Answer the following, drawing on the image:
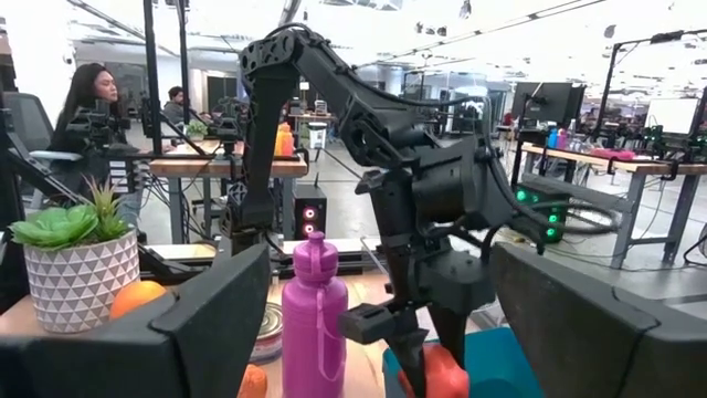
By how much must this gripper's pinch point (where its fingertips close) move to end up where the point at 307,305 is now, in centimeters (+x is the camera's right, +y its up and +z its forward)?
(-5.5, -9.3, 25.5)

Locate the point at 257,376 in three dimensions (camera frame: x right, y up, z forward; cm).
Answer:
(-10.2, -19.7, 39.0)

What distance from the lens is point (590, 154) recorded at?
9.674 feet

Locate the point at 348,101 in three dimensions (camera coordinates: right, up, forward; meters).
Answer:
(-0.003, 0.102, 0.388)

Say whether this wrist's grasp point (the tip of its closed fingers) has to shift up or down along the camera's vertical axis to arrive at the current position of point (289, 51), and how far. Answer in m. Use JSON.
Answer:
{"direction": "up", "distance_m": 0.207}

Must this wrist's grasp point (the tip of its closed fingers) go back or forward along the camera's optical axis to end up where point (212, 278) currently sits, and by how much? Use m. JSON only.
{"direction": "back", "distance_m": 0.029}

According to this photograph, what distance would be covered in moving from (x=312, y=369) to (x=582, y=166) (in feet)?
13.535

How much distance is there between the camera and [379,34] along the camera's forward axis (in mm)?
5311

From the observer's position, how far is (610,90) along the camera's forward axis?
3478 millimetres

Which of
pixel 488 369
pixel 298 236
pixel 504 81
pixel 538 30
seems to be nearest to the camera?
pixel 488 369

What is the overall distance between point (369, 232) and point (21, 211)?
2.847 metres

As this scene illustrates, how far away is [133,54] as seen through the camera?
4956 mm

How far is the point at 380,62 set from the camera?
548.7cm

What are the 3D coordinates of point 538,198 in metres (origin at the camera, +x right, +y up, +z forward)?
(1.722, -0.025, 3.297)

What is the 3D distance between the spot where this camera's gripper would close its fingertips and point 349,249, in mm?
702

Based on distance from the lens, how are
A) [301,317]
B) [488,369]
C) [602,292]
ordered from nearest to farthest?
[602,292]
[301,317]
[488,369]

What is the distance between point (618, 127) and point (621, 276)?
1465mm

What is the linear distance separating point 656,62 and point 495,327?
4365 mm

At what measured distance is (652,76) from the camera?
3.504 meters

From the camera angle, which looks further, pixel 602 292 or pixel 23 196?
pixel 23 196

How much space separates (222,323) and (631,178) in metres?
3.347

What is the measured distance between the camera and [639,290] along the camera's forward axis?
2.442 m

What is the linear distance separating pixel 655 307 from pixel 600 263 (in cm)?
339.9

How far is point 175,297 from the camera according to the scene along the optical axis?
2.76 inches

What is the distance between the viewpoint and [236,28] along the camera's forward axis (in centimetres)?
485.0

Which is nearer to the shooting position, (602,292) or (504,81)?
(602,292)
